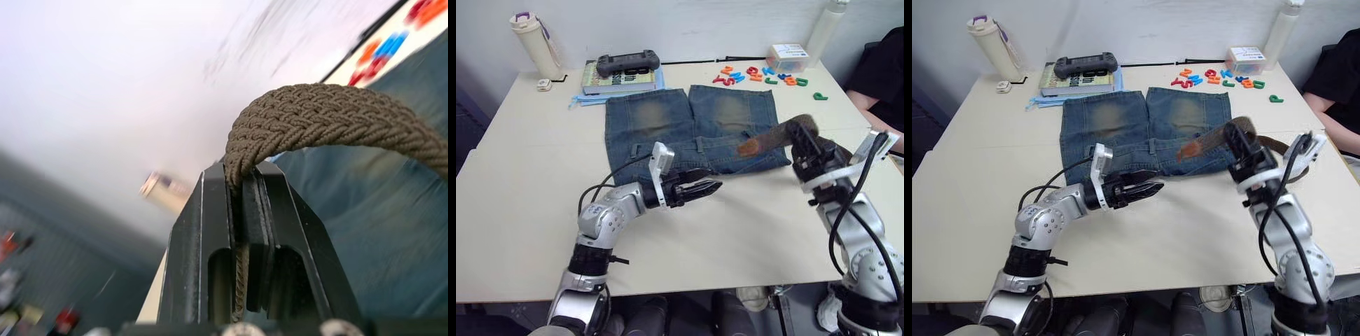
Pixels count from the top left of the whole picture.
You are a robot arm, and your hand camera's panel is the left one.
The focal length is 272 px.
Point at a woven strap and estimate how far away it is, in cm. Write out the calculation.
Pixel: (329, 118)
Edges: (228, 140), (432, 128)
Size in the image = √((432 − 228)² + (140 − 128)²) = 204 px
Physical size ≈ 5.4 cm
Depth = focal length × physical size / size in the image = 272 × 5.4 / 204 = 7.2 cm
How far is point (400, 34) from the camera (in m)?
0.433
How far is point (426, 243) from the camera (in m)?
0.200
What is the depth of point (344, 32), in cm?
53.9
